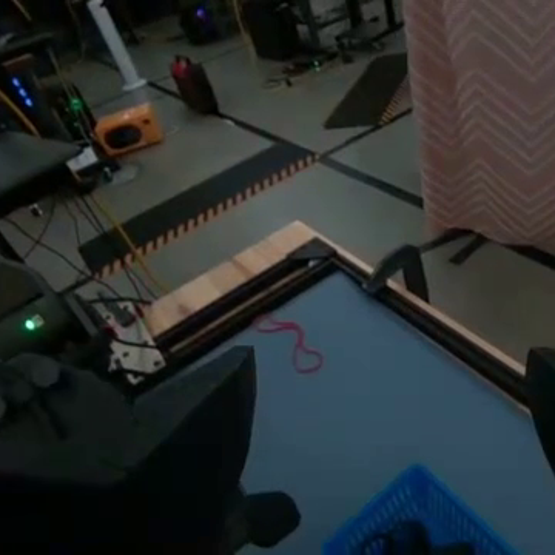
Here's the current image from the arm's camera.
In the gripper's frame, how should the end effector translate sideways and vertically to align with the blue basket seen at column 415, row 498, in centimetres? 4.7 centimetres to the right, then 28.2 centimetres down
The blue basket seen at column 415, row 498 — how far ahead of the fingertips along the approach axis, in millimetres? 254 millimetres
